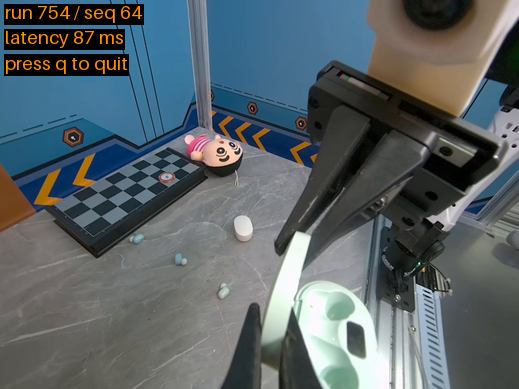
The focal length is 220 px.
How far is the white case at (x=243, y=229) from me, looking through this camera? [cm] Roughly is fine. 50 cm
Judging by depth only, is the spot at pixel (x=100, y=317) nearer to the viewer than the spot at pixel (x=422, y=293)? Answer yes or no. yes
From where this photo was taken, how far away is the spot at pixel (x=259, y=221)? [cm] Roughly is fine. 55 cm
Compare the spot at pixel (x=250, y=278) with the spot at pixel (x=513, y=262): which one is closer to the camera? the spot at pixel (x=250, y=278)
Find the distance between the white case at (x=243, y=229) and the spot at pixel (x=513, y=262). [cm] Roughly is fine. 68 cm
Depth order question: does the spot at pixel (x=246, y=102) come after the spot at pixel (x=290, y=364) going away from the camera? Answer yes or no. yes
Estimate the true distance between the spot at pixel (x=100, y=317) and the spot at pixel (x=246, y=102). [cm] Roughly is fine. 71 cm
